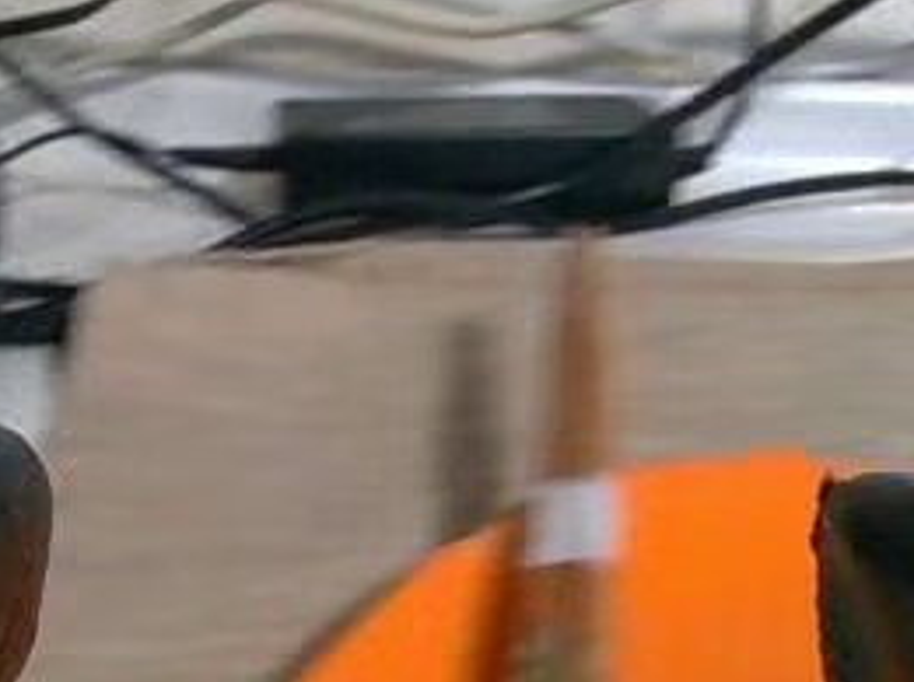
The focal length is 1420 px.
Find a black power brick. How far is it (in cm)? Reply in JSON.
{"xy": [376, 145], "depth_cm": 47.3}
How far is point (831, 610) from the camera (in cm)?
9.9
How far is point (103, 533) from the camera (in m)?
0.282
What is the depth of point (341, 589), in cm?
25.2
